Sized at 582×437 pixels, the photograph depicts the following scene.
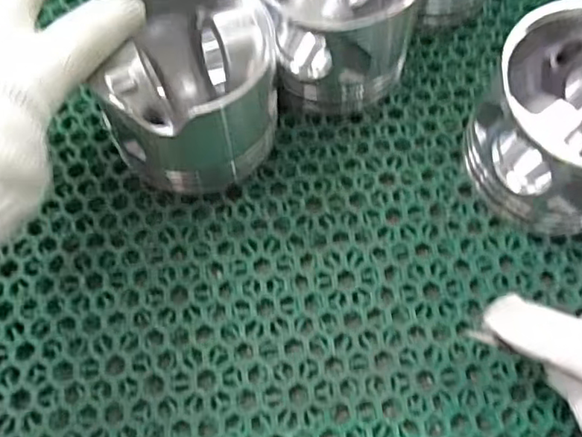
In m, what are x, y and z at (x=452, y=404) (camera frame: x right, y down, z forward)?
(0.074, 0.085, 0.277)

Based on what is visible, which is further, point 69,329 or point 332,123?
point 332,123

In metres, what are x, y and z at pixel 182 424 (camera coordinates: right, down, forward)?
(-0.048, 0.092, 0.273)

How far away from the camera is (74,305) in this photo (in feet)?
0.965

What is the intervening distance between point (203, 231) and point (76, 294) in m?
0.068

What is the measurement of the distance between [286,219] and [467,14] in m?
0.182

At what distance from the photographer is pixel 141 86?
266mm

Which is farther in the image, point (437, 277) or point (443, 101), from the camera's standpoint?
point (443, 101)

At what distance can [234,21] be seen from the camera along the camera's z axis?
0.272 m

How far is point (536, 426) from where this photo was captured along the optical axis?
27.3 cm

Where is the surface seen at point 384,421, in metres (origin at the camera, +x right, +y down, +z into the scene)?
(0.042, 0.092, 0.274)

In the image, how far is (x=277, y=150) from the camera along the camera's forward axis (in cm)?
32.9

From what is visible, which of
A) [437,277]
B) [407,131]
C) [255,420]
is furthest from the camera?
[407,131]

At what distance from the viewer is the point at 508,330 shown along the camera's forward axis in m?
0.251

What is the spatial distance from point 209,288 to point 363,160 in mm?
108

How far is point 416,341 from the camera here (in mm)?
289

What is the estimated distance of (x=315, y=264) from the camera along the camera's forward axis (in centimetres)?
30.4

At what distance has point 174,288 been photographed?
0.979 ft

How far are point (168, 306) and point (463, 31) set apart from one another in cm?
24.1

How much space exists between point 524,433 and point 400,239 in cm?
10.6

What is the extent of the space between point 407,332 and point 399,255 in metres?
0.039

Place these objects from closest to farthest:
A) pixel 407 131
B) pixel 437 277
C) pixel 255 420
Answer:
1. pixel 255 420
2. pixel 437 277
3. pixel 407 131

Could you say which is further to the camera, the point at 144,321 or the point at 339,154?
the point at 339,154
